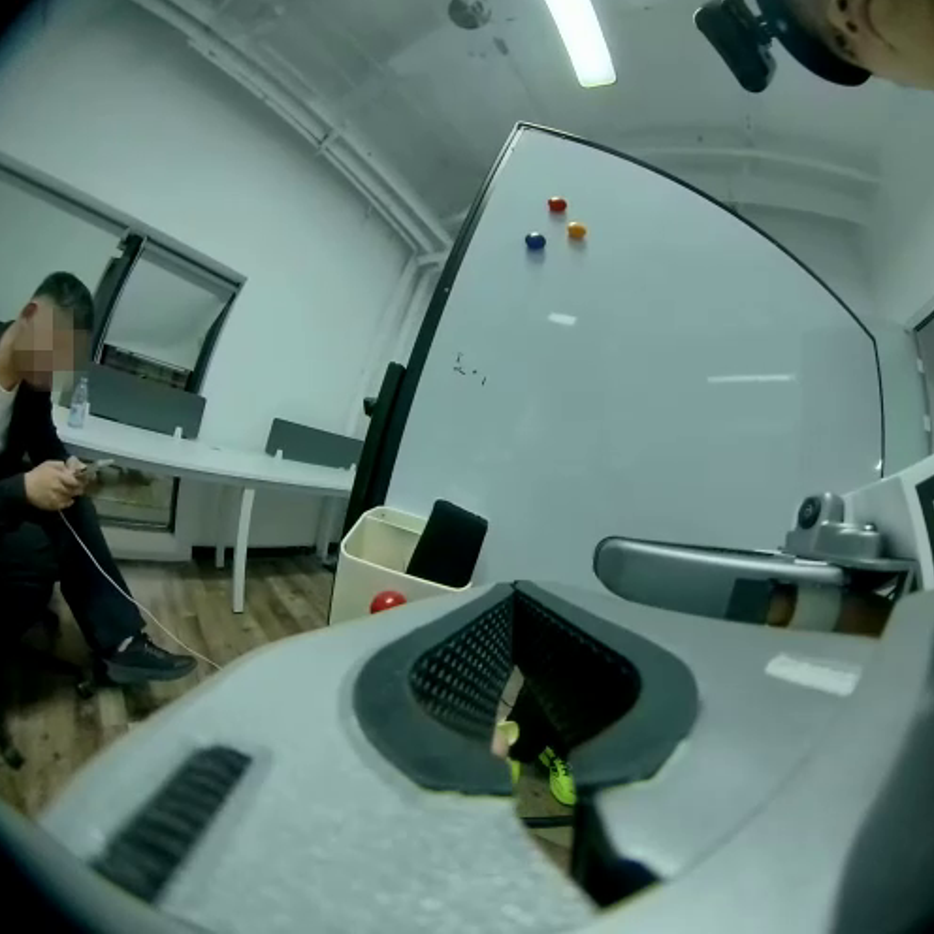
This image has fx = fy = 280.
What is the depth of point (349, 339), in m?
2.029
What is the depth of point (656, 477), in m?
0.345
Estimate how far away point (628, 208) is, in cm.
37.2
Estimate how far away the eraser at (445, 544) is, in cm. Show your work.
True span ≈ 5.1 cm
Opposite edges: (422, 535), (476, 556)
Span in pixels = √((476 − 422)² + (556 − 535)²) = 58 px
Distance = focal length × true span ÷ span in pixels = 280 × 5.1 ÷ 58 = 24.6 cm
